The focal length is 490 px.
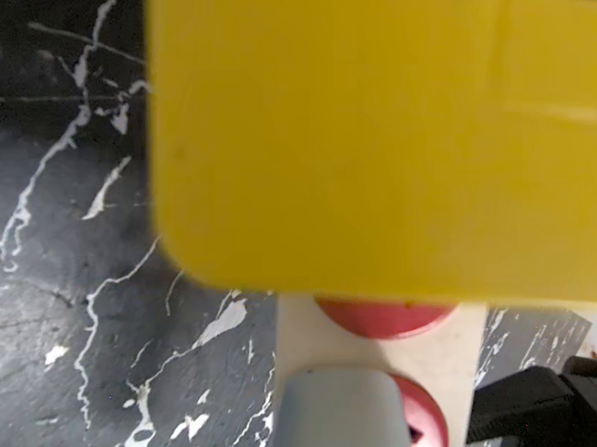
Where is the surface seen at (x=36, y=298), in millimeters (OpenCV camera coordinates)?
(-66, 18, 132)

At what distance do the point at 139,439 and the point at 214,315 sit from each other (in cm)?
4.7

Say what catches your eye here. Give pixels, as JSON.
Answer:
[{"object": "yellow cube adapter", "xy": [529, 73]}, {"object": "red socket", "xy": [422, 440]}]

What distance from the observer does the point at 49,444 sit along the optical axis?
152 mm

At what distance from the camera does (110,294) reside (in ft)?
0.48

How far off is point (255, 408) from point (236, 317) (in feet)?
0.16

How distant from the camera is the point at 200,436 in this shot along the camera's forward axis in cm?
19.4

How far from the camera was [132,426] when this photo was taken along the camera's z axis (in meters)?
0.17

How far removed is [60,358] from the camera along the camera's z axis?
143 millimetres

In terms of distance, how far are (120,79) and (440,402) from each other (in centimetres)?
10.3

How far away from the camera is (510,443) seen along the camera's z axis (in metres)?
0.15

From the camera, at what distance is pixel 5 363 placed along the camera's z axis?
134mm

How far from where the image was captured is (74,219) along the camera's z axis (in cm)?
13.1

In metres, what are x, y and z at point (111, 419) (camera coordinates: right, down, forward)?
(-0.059, 0.059, 0.162)
